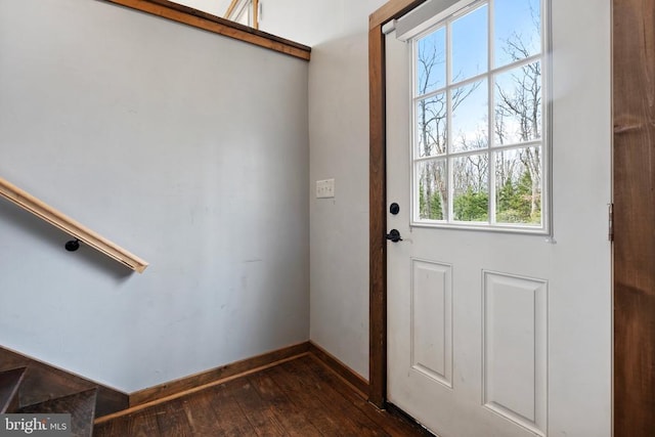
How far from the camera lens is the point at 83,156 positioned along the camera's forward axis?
4.72 ft

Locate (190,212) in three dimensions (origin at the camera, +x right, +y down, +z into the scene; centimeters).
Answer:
(-75, -3, 171)

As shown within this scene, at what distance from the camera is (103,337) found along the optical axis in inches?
58.9

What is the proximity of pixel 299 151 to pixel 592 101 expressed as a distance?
152 centimetres

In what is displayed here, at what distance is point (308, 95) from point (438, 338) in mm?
1665

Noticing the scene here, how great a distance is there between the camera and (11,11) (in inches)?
51.7

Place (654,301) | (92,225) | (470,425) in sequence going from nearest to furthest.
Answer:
1. (654,301)
2. (470,425)
3. (92,225)

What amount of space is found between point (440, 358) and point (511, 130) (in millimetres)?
943

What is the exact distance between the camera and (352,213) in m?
1.75

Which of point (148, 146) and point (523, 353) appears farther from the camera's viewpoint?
point (148, 146)

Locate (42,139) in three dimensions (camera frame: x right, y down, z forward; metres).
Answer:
(-1.24, -0.34, 1.36)

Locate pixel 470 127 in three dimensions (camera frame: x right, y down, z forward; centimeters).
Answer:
(55, -35, 121)

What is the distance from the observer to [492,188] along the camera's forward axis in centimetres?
113

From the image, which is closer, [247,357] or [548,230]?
[548,230]

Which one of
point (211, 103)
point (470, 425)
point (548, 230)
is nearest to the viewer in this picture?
point (548, 230)

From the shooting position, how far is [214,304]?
1788 mm

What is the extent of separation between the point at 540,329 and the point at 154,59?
2.04 m

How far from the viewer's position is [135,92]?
1.55 m

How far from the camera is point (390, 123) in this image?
1.50m

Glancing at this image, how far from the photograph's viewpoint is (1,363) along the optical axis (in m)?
1.29

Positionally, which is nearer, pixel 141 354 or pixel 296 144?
pixel 141 354

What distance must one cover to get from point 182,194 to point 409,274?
125 cm

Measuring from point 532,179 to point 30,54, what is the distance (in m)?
2.06
